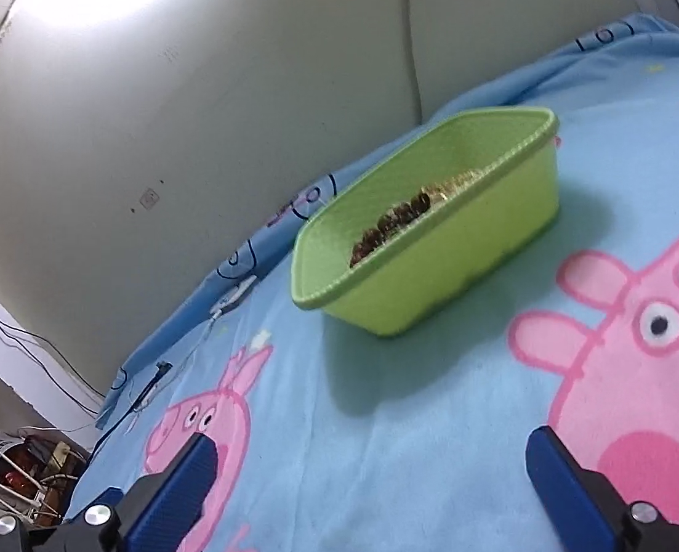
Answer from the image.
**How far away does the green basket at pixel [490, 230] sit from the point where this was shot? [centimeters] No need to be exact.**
17 centimetres

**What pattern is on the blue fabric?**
Pink cartoon pigs

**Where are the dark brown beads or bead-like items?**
Inside the green basket

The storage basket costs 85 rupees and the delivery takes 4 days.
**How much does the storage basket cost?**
85 rupees

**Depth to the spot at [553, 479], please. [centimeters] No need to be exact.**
8 centimetres

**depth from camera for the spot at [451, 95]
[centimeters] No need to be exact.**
42 centimetres

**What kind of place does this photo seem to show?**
It looks like a bed or similar surface covered with a sheet, beside a pale wall.

